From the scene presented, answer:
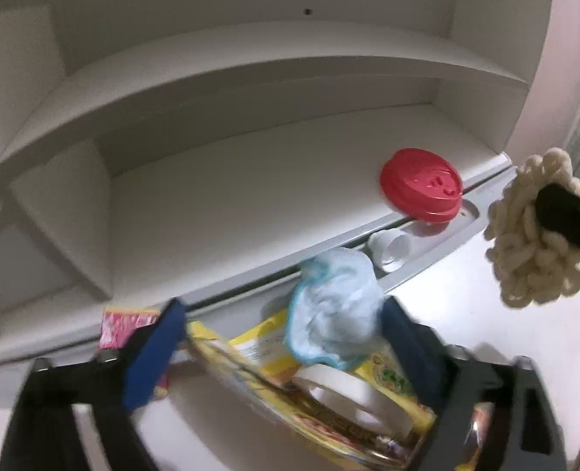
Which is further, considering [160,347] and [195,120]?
[195,120]

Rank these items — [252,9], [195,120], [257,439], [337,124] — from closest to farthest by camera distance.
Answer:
[257,439] < [252,9] < [195,120] < [337,124]

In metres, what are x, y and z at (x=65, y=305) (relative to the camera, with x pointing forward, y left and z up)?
(0.145, 0.172, -0.055)

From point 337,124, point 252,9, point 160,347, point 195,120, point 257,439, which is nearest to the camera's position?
point 160,347

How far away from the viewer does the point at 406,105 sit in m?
0.355

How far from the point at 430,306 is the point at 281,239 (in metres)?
0.119

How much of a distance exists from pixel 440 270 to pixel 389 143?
165 millimetres

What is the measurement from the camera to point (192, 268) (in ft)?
0.579

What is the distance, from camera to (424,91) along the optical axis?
0.349 m

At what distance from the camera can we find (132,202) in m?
0.213

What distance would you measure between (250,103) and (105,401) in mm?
280

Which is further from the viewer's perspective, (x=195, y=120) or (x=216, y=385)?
(x=195, y=120)

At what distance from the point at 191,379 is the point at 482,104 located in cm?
48.0

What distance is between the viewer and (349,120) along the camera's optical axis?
0.309 metres

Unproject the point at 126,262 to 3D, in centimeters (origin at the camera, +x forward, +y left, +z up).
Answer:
(17.5, 12.5, -2.1)

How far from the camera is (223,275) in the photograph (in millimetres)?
174

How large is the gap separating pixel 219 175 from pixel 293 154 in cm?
7.6

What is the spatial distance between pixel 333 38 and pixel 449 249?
0.597 feet

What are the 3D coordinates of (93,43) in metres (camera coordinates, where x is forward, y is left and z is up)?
(0.128, 0.160, 0.158)

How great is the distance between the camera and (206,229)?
0.198m

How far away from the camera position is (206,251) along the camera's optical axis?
0.186 meters

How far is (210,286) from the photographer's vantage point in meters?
0.168
